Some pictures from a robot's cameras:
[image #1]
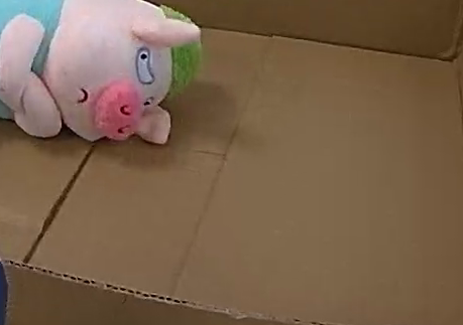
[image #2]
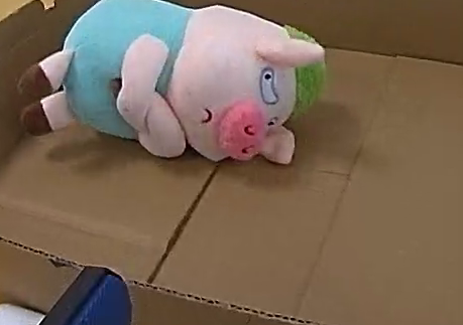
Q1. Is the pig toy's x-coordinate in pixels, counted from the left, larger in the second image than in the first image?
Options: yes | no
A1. yes

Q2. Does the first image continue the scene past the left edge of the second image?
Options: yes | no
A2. no

